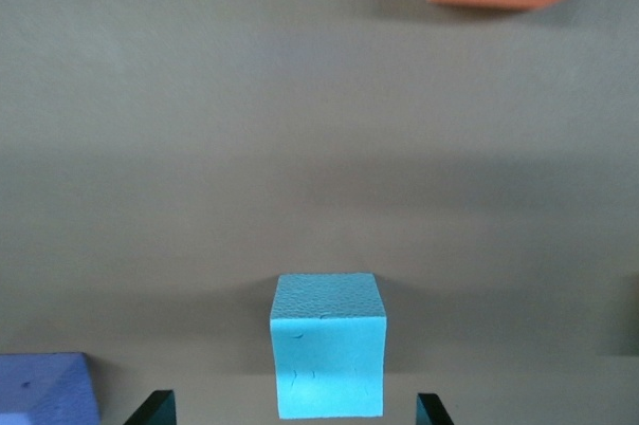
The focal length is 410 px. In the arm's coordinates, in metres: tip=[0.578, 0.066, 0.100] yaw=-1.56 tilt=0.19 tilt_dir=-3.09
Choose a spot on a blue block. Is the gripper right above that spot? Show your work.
Blue block: at (327, 317)
Spot straight below the gripper: (303, 341)
Offset right in the image ≈ 0.012 m
Offset up in the image ≈ 0.012 m
Image right, in the arm's axes = (cos(yaw), sin(yaw)) = (cos(-1.56), sin(-1.56)) = (0.011, -1.000)
Image up, in the arm's axes = (-sin(yaw), cos(yaw)) = (1.000, 0.011)
Move = offset right × image right + offset up × image up = 0.012 × (0.011, -1.000) + 0.012 × (1.000, 0.011) = (0.012, -0.012) m
Goal = tip + move = (0.578, 0.066) + (0.012, -0.012) = (0.590, 0.054) m
Length of the move = √(0.012² + (-0.012)²) = 0.017 m
Lined up (within 0.02 m)? 0.017 < 0.02, so yes
